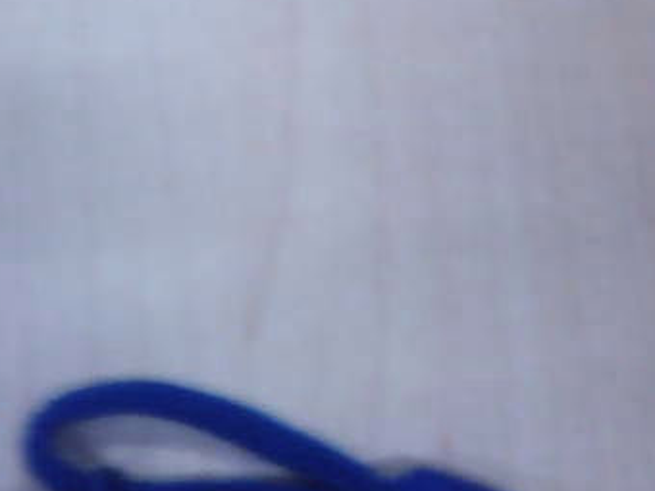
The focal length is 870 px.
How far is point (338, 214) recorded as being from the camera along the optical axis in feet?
0.367

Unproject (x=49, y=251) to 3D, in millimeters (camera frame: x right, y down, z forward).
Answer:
(-35, 1, 108)

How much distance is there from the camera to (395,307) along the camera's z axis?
0.363ft

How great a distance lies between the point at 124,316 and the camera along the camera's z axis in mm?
107

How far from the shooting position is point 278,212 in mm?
111

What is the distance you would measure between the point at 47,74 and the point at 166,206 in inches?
0.96

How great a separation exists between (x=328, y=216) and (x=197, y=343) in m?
0.023

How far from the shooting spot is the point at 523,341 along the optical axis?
11.1cm

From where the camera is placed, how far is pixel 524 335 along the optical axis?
0.111 metres

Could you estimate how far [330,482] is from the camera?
105 millimetres

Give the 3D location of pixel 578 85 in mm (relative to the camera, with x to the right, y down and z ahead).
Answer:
(32, -21, 117)

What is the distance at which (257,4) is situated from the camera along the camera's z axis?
0.379 ft

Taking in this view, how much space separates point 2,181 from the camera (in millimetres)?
109

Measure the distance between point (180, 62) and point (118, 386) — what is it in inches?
1.67

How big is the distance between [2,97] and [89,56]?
0.041 feet

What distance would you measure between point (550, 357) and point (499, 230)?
1.6 centimetres

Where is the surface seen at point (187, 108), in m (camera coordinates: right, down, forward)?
(-0.018, -0.018, 0.112)

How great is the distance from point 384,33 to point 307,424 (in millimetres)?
51
